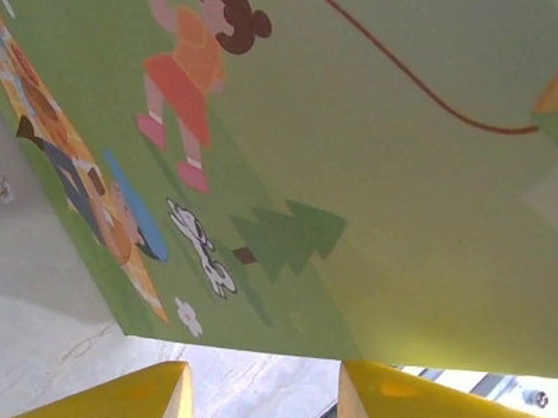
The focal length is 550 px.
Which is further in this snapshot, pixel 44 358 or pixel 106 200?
pixel 44 358

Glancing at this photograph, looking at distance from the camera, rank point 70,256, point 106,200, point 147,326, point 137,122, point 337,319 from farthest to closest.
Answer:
point 70,256, point 147,326, point 106,200, point 137,122, point 337,319

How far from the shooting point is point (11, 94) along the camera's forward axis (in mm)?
202

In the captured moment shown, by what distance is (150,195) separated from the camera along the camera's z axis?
0.448 feet

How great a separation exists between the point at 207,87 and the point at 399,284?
0.145ft

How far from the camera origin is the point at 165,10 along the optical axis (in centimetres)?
8.9

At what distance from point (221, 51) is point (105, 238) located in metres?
0.129

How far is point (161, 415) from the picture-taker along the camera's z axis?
7.2 cm

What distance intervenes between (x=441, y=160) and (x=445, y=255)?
0.042 feet

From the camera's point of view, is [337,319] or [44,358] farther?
[44,358]

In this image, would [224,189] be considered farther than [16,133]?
No

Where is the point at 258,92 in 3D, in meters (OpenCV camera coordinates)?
(-0.003, -0.017, 0.081)

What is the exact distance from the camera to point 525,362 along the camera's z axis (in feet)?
0.221

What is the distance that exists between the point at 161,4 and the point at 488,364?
73 millimetres

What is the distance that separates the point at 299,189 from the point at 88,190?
0.382ft

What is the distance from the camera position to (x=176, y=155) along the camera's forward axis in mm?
113

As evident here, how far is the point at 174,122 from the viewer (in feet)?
0.348

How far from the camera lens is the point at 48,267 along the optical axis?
0.740 feet

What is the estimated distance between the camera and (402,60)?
5.9 cm

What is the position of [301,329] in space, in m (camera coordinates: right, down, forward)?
(0.004, 0.023, 0.107)

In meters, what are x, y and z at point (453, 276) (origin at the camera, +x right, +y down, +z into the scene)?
(0.021, 0.008, 0.069)

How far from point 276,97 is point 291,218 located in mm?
22

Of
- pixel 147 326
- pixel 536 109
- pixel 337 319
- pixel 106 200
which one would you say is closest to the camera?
pixel 536 109
